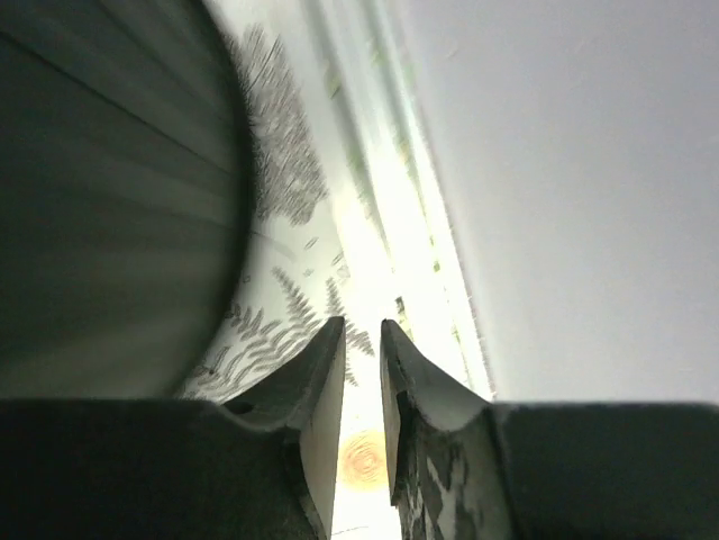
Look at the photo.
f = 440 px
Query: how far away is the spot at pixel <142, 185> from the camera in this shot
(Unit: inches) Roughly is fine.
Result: 7 inches or so.
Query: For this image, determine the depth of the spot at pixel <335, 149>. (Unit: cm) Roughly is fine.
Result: Its depth is about 22 centimeters.
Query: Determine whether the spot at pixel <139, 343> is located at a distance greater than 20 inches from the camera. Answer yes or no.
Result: No
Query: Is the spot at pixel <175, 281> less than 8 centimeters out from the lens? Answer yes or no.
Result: No
